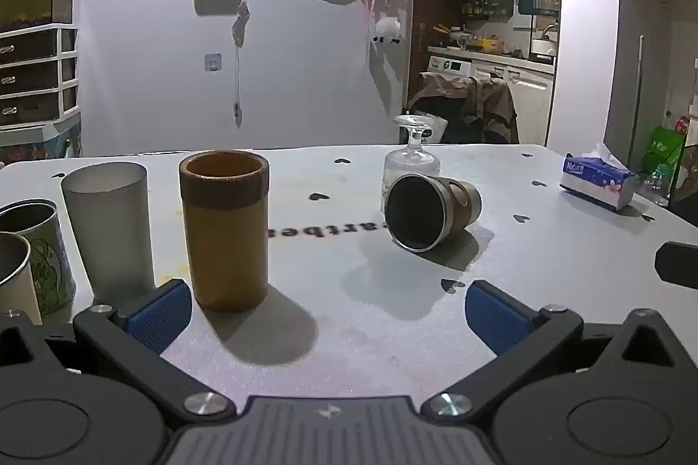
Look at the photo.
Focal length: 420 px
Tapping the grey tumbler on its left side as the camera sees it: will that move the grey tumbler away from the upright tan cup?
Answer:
no
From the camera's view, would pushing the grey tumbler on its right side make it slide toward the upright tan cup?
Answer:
no
